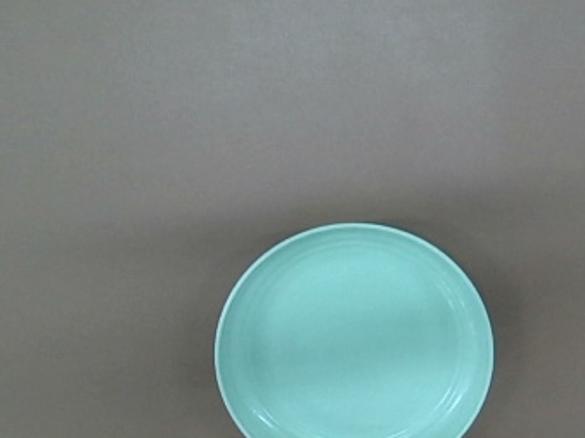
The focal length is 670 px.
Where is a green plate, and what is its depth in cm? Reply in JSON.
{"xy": [355, 333], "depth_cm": 49.1}
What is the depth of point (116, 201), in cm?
46.9
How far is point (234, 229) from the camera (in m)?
0.48
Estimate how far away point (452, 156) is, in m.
0.47
